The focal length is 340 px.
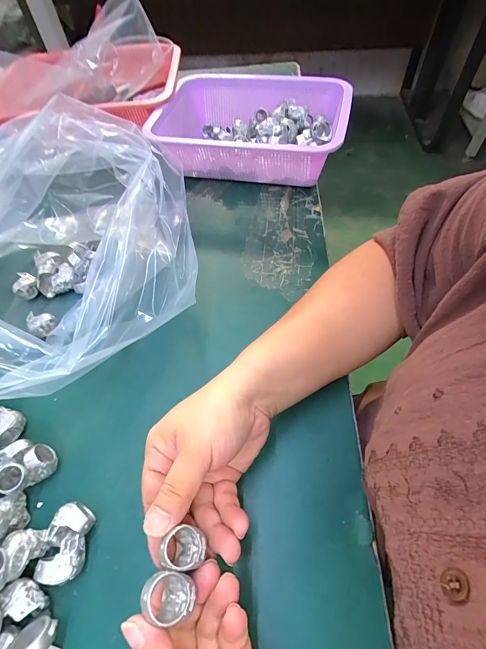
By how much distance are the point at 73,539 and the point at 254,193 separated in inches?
17.04

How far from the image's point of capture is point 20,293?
396mm

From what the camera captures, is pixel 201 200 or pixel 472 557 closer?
pixel 472 557

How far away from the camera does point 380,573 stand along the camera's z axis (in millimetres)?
239

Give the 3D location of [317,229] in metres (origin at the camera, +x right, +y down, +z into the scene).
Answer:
(0.094, -0.121, 0.433)

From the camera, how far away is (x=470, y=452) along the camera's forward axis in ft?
0.565

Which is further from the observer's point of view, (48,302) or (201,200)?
(201,200)

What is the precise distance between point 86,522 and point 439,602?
23.1cm

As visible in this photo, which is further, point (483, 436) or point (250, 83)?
point (250, 83)

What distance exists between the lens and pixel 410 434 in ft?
0.676

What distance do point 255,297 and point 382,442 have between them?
20.6cm

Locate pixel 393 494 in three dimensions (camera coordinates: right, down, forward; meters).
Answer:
(0.087, 0.098, 0.197)

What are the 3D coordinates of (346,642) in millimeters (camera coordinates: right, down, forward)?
(67, 204, 219)

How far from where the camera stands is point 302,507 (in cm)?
26.5

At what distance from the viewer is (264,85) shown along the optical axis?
1.673 ft

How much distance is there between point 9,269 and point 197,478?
34.9cm

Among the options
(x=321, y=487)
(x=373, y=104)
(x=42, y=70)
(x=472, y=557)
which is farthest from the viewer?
(x=373, y=104)

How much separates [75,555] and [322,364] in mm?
230

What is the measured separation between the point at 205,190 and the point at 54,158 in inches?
7.50

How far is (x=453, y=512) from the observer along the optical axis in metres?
0.173

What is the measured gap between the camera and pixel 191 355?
13.71 inches

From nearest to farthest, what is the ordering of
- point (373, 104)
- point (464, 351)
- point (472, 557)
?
point (472, 557)
point (464, 351)
point (373, 104)

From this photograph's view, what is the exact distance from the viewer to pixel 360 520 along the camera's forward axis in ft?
0.844
